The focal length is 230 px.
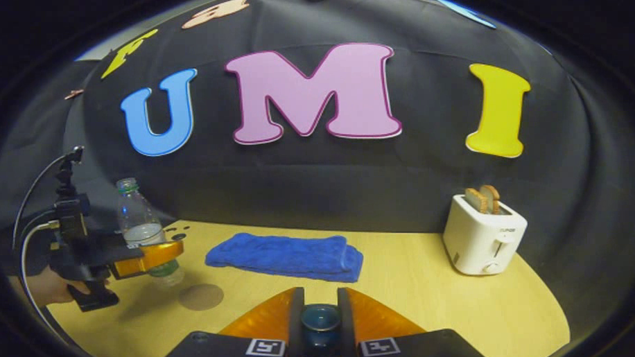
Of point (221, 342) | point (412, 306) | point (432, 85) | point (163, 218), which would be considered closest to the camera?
point (221, 342)

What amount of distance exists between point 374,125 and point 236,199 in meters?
0.42

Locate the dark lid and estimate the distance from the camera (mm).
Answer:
(321, 321), 92 mm

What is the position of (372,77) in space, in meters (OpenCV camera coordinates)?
(0.112, -0.242, 0.411)

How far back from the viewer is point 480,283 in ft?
1.04

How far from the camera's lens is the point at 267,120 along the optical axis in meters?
0.47

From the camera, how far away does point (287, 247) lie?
48.9 cm

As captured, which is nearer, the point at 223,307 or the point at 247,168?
the point at 223,307

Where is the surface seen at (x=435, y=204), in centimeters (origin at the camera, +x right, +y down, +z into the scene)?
(29.7, 6.6, 50.1)

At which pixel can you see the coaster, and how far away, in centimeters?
(200, 297), 33.5 centimeters

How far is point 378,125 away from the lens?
17.53 inches

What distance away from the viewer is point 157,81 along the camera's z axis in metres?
0.46

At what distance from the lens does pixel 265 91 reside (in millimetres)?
453

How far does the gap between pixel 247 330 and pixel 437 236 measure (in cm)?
59.1

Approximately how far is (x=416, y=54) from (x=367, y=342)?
525 mm

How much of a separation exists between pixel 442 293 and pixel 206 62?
0.79 meters

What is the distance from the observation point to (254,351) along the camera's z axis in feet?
0.17

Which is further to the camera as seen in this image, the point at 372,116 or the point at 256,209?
the point at 256,209

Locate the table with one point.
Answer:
[429, 301]

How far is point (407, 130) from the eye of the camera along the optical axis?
17.34 inches
